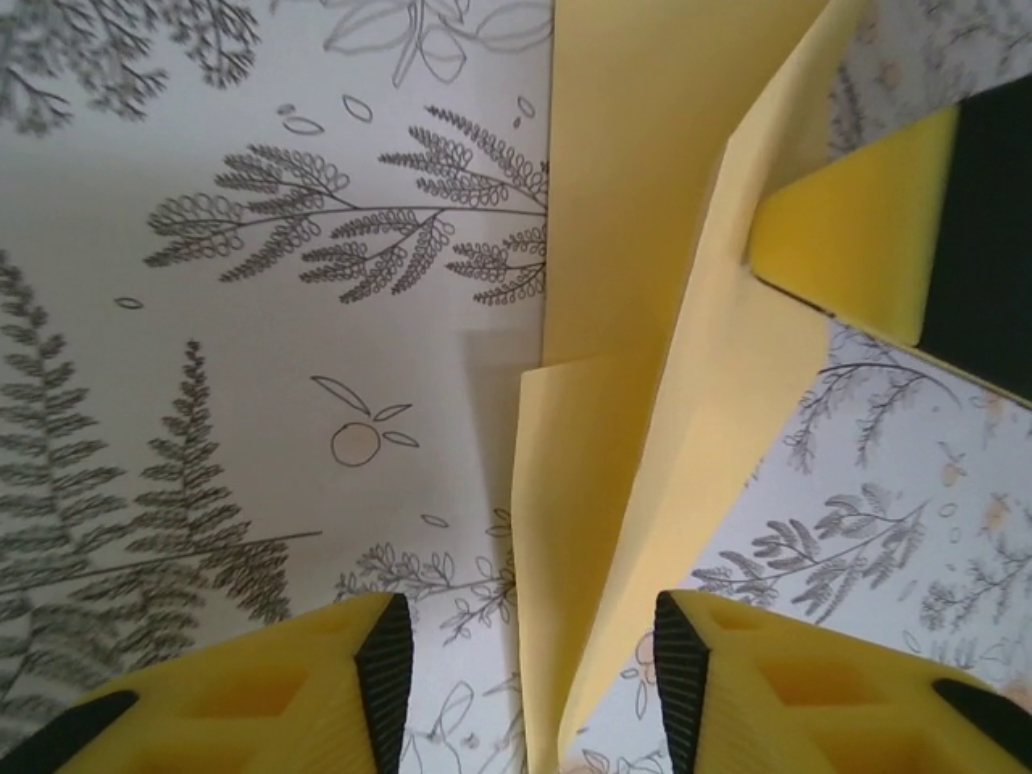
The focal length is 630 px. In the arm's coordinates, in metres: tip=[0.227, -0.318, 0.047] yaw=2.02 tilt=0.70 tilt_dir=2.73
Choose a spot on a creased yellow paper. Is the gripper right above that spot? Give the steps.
Creased yellow paper: pixel (636, 460)
Where the gripper would land: (444, 566)
Error right in the image ≈ 0.044 m
Error up in the image ≈ 0.018 m
Image right, in the arm's axes = (cos(yaw), sin(yaw)) = (cos(2.02), sin(2.02)) = (-0.434, 0.901)
Image up, in the arm's axes = (-sin(yaw), cos(yaw)) = (-0.901, -0.434)
Move = error right · image right + error up · image up = 0.044 · (-0.434, 0.901) + 0.018 · (-0.901, -0.434) = (-0.035, 0.032) m
Goal = tip + move = (0.227, -0.318) + (-0.035, 0.032) = (0.192, -0.286) m
Distance to move = √((-0.035)² + 0.032²) = 0.047 m
Lined up (within 0.02 m)? 0.047 ≥ 0.02, so no
